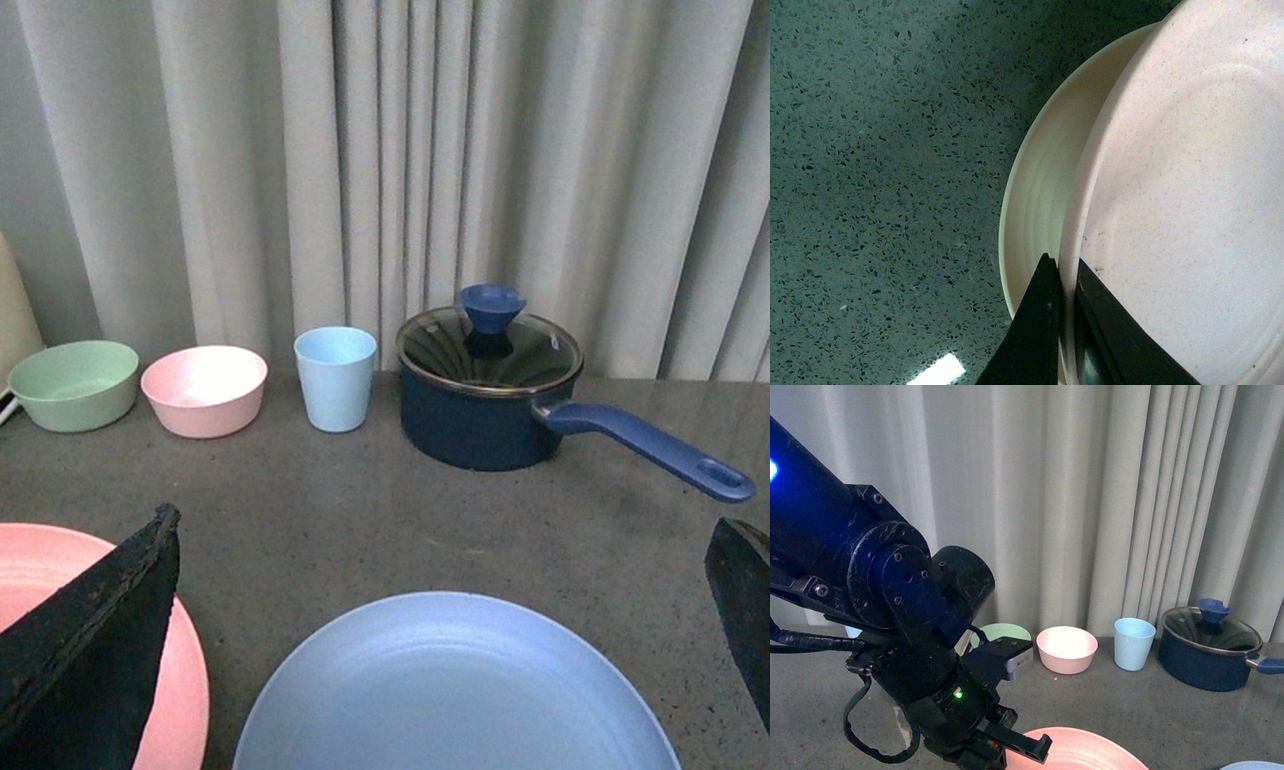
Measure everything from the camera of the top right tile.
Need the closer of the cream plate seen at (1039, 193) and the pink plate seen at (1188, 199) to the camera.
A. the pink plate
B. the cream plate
A.
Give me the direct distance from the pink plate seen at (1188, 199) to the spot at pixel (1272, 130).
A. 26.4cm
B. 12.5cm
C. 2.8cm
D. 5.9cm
D.
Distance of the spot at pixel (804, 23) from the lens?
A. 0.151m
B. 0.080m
A.
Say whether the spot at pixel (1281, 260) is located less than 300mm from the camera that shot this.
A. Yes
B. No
A.
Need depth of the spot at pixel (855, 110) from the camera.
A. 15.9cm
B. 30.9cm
A.
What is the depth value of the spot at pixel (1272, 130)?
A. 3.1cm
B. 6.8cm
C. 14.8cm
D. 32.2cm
C.
